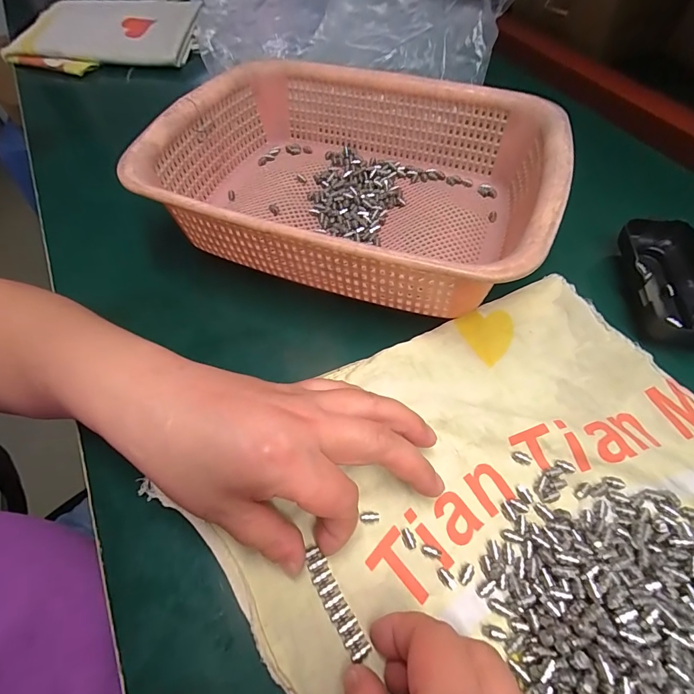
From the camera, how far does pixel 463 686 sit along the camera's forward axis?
5.02 inches

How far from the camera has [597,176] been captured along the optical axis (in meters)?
0.491

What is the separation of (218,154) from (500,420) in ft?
1.056

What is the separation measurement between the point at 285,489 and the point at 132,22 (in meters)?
0.719

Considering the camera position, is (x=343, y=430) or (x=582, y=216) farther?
(x=582, y=216)

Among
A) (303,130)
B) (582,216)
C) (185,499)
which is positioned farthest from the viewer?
(582,216)

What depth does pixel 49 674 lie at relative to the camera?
0.167 meters

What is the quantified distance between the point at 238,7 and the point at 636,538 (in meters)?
0.661

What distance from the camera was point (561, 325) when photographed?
0.908 feet

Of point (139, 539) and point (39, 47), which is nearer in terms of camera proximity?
point (139, 539)

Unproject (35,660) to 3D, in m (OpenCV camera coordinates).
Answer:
(-0.135, 0.135, 0.166)

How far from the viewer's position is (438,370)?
25.4cm

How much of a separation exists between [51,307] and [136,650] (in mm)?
195

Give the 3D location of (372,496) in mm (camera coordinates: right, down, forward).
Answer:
(15, 85, 218)

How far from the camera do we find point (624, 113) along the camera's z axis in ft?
1.528

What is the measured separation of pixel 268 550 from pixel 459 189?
1.083ft

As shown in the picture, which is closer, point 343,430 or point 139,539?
point 343,430

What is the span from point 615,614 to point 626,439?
0.310 ft

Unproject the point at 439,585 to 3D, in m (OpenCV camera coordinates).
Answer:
(0.047, 0.121, 0.196)

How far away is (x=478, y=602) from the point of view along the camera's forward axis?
0.191m

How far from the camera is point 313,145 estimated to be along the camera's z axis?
0.392m

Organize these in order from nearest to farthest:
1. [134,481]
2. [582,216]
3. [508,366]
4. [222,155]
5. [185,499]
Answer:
1. [185,499]
2. [134,481]
3. [508,366]
4. [222,155]
5. [582,216]

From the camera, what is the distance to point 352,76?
345mm
